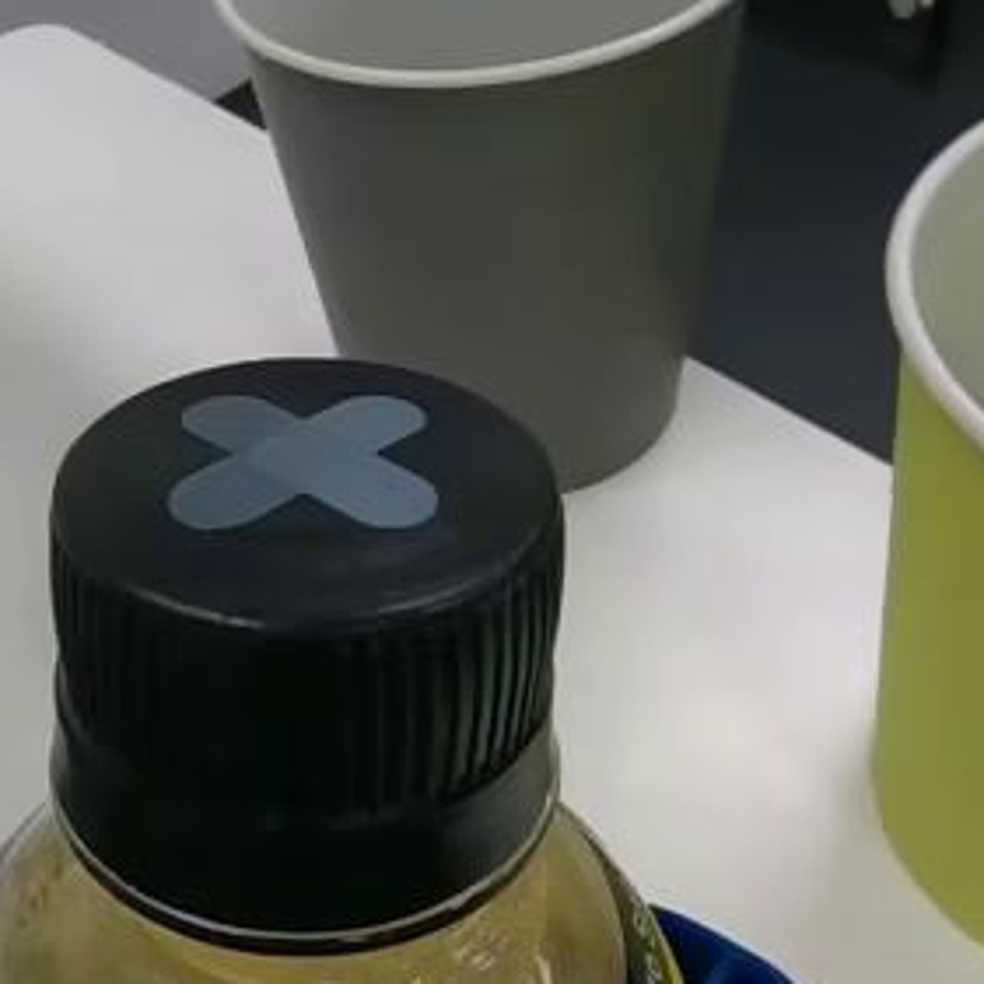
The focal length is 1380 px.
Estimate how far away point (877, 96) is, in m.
2.071
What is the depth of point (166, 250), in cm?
80.4
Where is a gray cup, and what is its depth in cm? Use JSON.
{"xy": [506, 117], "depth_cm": 45.5}
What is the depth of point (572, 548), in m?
0.601
